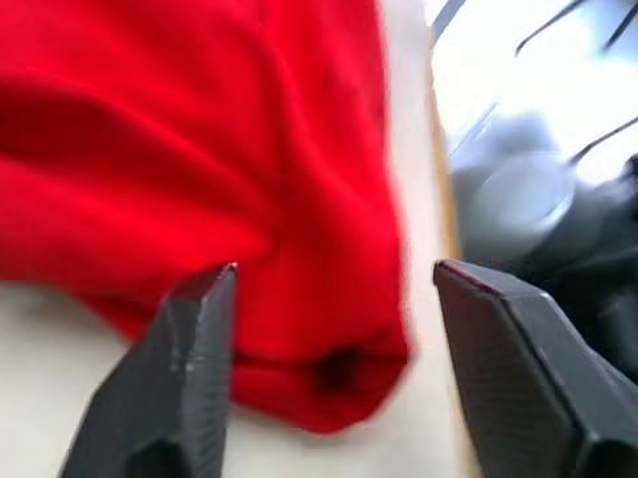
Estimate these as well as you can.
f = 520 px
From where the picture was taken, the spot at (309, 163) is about 4.6 inches away.
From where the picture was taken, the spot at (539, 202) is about 15.1 inches away.
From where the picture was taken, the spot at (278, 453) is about 4.3 inches away.
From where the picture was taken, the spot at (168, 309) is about 2.8 inches away.
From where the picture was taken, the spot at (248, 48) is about 5.2 inches away.
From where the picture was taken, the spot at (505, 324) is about 2.9 inches away.
